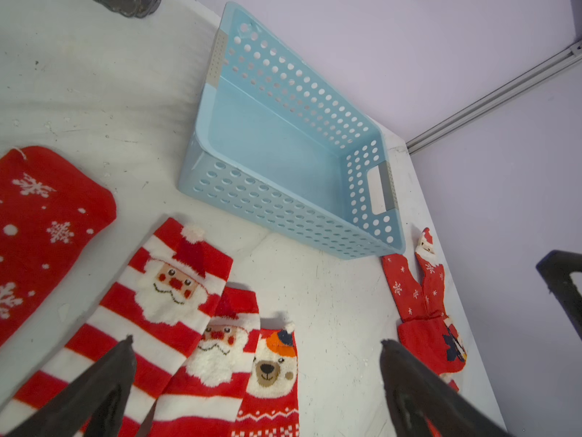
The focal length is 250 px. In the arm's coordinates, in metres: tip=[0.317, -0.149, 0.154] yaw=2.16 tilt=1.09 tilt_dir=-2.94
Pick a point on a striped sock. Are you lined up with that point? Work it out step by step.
Striped sock: at (199, 401)
Going straight down, the gripper lands at: (165, 355)
Gap right in the image ~ 0.031 m
Gap up in the image ~ -0.029 m
Image right, in the arm's axes = (cos(yaw), sin(yaw)) = (cos(2.16), sin(2.16)) = (-0.556, 0.831)
Image up, in the arm's axes = (-sin(yaw), cos(yaw)) = (-0.831, -0.556)
Move = gap right * image right + gap up * image up = 0.031 * (-0.556, 0.831) + (-0.029) * (-0.831, -0.556) = (0.007, 0.042) m
Goal = tip + move = (0.317, -0.149) + (0.007, 0.042) = (0.324, -0.107) m
Distance to move = sqrt(0.007**2 + 0.042**2) = 0.043 m
Lined up (within 0.02 m)? 0.043 >= 0.02, so no
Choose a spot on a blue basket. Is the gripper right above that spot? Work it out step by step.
Blue basket: at (286, 158)
Going straight down, the gripper lands at: (165, 355)
Gap right in the image ~ 0.136 m
Gap up in the image ~ 0.245 m
Image right, in the arm's axes = (cos(yaw), sin(yaw)) = (cos(2.16), sin(2.16)) = (-0.556, 0.831)
Image up, in the arm's axes = (-sin(yaw), cos(yaw)) = (-0.831, -0.556)
Move = gap right * image right + gap up * image up = 0.136 * (-0.556, 0.831) + 0.245 * (-0.831, -0.556) = (-0.279, -0.023) m
Goal = tip + move = (0.317, -0.149) + (-0.279, -0.023) = (0.038, -0.172) m
Distance to move = sqrt((-0.279)**2 + (-0.023)**2) = 0.280 m
Lined up (within 0.02 m)? 0.280 >= 0.02, so no
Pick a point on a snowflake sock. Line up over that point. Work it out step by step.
Snowflake sock: at (3, 240)
Going straight down, the gripper lands at: (165, 355)
Gap right in the image ~ -0.116 m
Gap up in the image ~ 0.063 m
Image right, in the arm's axes = (cos(yaw), sin(yaw)) = (cos(2.16), sin(2.16)) = (-0.556, 0.831)
Image up, in the arm's axes = (-sin(yaw), cos(yaw)) = (-0.831, -0.556)
Move = gap right * image right + gap up * image up = -0.116 * (-0.556, 0.831) + 0.063 * (-0.831, -0.556) = (0.012, -0.131) m
Goal = tip + move = (0.317, -0.149) + (0.012, -0.131) = (0.329, -0.280) m
Distance to move = sqrt(0.012**2 + (-0.131)**2) = 0.132 m
Lined up already (within 0.02 m)? 0.132 >= 0.02, so no
